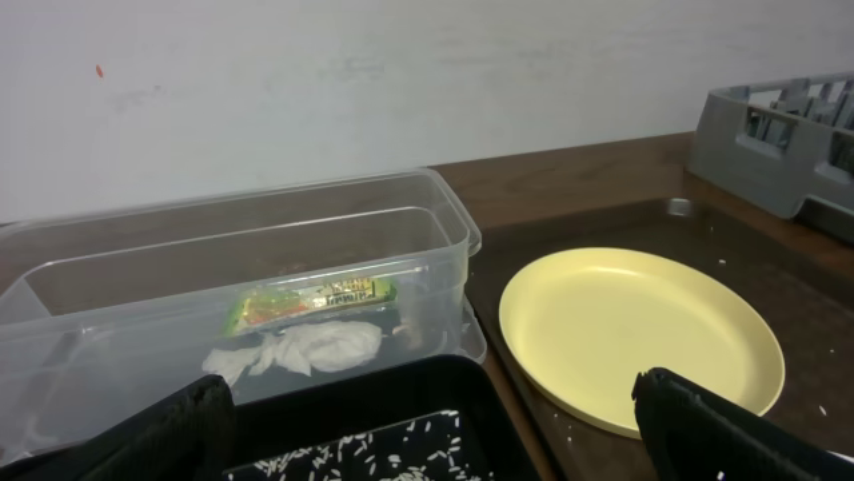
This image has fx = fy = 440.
**What's the horizontal offset of the plate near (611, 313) from the tool tip in this view (centimeters)? Digits only. Positive means right.**
+14.4

**Is the plate still farther away than 50 centimetres along the line the tool tip is pointing?**
nope

